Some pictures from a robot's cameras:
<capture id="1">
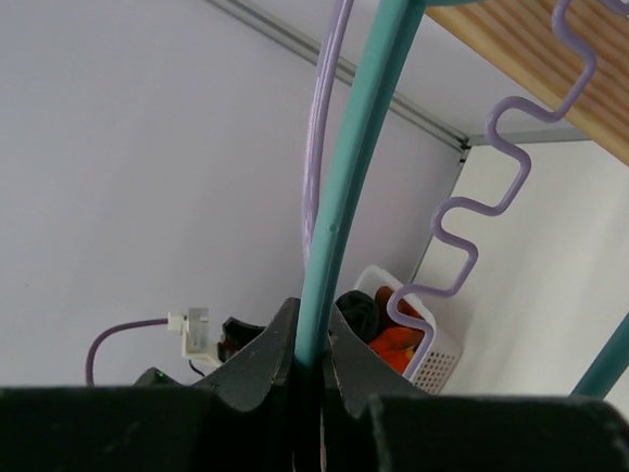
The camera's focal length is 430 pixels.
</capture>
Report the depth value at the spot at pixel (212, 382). 3 inches
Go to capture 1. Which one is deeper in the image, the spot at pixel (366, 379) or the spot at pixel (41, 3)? The spot at pixel (41, 3)
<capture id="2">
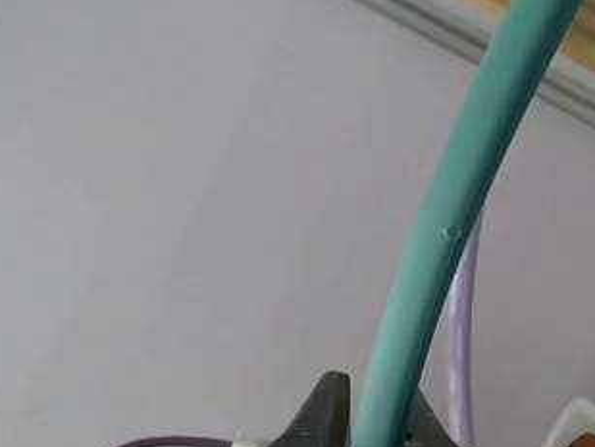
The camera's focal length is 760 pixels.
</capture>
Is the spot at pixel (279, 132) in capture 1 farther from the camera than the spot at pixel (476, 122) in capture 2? Yes
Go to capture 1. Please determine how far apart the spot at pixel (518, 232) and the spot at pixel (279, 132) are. 18 inches
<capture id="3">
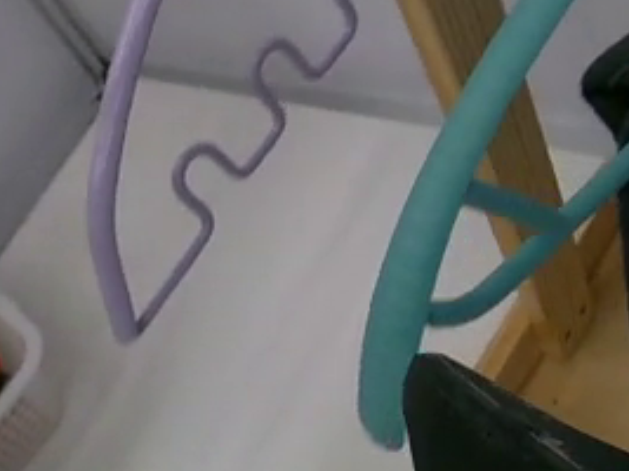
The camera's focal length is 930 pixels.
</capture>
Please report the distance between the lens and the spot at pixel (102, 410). 30 inches
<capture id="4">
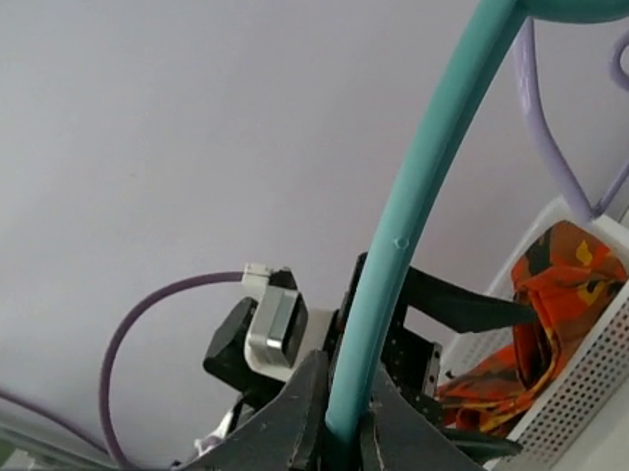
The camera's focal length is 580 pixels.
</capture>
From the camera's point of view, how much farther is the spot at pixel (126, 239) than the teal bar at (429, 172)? 30 inches
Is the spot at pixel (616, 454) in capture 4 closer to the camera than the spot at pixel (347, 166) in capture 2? Yes
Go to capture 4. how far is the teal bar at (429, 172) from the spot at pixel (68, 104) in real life 32 inches
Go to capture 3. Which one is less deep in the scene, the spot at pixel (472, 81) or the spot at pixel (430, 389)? The spot at pixel (430, 389)
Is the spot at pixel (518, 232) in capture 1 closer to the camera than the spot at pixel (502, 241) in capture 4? Yes
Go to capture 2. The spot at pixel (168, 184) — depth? 33 inches
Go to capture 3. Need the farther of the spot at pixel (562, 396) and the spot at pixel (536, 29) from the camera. The spot at pixel (562, 396)
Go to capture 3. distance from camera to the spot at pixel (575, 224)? 10 inches
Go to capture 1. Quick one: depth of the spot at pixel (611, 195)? 21 inches
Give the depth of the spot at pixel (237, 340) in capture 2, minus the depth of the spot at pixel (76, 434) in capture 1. 32 inches
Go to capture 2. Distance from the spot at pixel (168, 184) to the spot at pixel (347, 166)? 8 inches
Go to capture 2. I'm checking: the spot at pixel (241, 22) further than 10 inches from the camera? Yes
